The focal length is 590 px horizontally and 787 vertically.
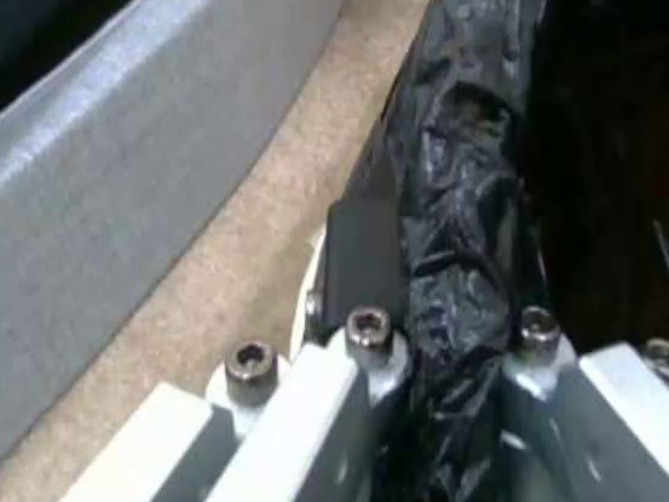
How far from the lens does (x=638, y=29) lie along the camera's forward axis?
18.5cm

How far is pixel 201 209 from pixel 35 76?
0.179m

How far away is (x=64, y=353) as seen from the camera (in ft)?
1.661

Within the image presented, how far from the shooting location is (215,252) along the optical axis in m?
0.585

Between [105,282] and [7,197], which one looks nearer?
[7,197]

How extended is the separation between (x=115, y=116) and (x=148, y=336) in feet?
0.522

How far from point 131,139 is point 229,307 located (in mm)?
144

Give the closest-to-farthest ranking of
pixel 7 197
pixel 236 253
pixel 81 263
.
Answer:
pixel 7 197 → pixel 81 263 → pixel 236 253

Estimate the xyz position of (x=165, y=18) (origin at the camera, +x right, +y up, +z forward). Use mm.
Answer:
(-140, 145, 485)

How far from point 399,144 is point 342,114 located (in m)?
0.556

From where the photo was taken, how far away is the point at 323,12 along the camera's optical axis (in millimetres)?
702

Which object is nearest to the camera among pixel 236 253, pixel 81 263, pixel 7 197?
pixel 7 197

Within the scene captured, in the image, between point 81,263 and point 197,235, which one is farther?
point 197,235

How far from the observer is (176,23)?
1.595 ft

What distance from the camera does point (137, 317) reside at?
1.823ft

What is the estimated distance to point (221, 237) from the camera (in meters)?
0.593

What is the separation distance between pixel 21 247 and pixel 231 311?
0.180m

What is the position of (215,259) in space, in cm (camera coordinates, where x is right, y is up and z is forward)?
(-11.4, -0.5, 58.0)

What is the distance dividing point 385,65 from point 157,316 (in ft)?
1.134

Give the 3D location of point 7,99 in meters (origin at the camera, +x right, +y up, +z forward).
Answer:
(-0.239, 0.083, 0.436)

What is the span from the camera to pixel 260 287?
1.844 ft

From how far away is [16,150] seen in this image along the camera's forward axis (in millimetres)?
420

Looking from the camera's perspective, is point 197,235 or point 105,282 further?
point 197,235
